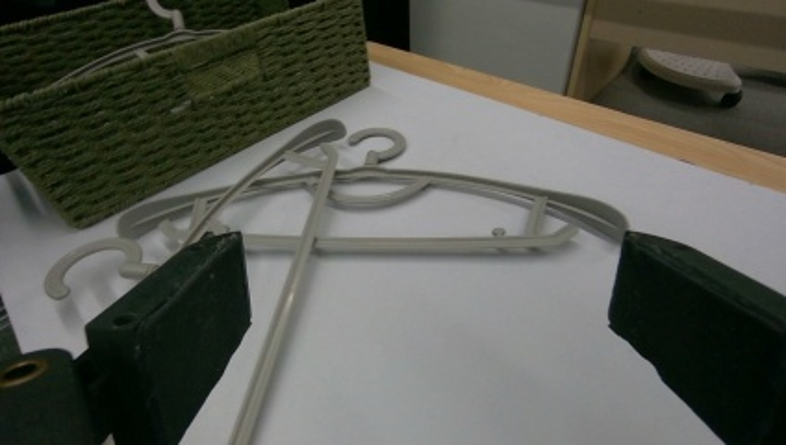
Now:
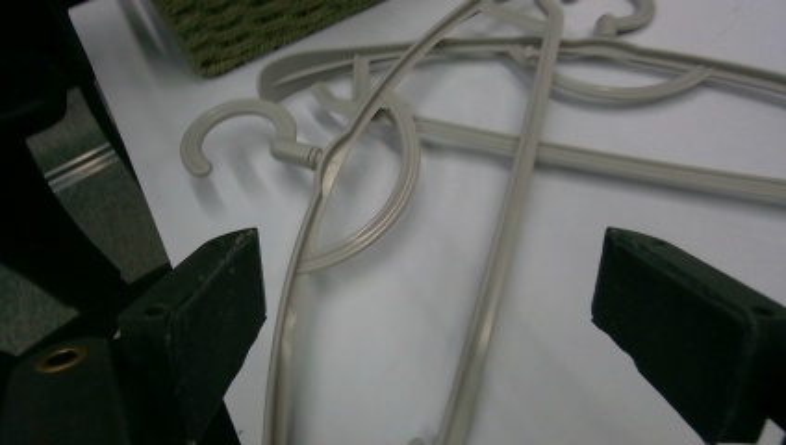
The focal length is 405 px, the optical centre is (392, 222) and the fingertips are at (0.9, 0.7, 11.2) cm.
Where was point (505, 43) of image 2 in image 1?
[303, 177]
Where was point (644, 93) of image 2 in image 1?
[392, 196]
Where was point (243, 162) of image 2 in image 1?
[102, 285]
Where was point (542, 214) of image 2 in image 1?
[321, 284]
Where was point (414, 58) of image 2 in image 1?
[235, 194]
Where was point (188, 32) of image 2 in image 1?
[61, 197]
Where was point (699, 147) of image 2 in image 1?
[426, 225]
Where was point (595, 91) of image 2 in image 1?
[360, 200]
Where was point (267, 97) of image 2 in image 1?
[126, 236]
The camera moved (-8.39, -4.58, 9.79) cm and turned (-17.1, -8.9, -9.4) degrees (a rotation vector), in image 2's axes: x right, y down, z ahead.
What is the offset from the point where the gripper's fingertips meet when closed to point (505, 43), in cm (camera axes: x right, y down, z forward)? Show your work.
In image 1: (303, 177)
Lens distortion: small
Corrected for the turn = (303, 177) rotated by (17.1, 8.9, 9.4) degrees = (382, 39)
Shift in x = 382 - 505 = -123 px
Pixels from centre = 382 - 392 = -10 px
Depth = (focal length · move right - pixels from centre · move ahead) / shift = (405 · (-8.39) - (-10) · 9.79) / (-123) = (-3397.95 - (-97.9)) / (-123) = -3300.05 / (-123) = 26.8 cm
Right of the camera = (x - centre x) · depth / focal length = (505 - 392) · 26.8 / 405 = 7.5 cm
Down from the camera = (y - centre y) · depth / focal length = (43 - 222) · 26.8 / 405 = -11.8 cm
Offset = (right, down, depth) - fingertips = (7.5, -11.8, 26.8) - (0.9, 0.7, 11.2) = (6.6, -12.5, 15.6) cm
If I closed now, would that point be between the fingertips? no
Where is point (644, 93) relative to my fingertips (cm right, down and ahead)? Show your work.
In image 1: (392, 196)
Lens distortion: small
Corrected for the turn = (392, 196) rotated by (17.1, 8.9, 9.4) degrees = (473, 73)
Shift in x = 473 - 644 = -171 px
Pixels from centre = 473 - 392 = 81 px
Depth = (focal length · move right - pixels from centre · move ahead) / shift = (405 · (-8.39) - 81 · 9.79) / (-171) = (-3397.95 - 792.99) / (-171) = -4190.94 / (-171) = 24.5 cm
Right of the camera ≈ 15.4 cm
Down from the camera ≈ -7.9 cm
Offset = (right, down, depth) - fingertips = (15.4, -7.9, 24.5) - (0.9, 0.7, 11.2) = (14.5, -8.6, 13.3) cm
If I closed now, would that point be between the fingertips? no
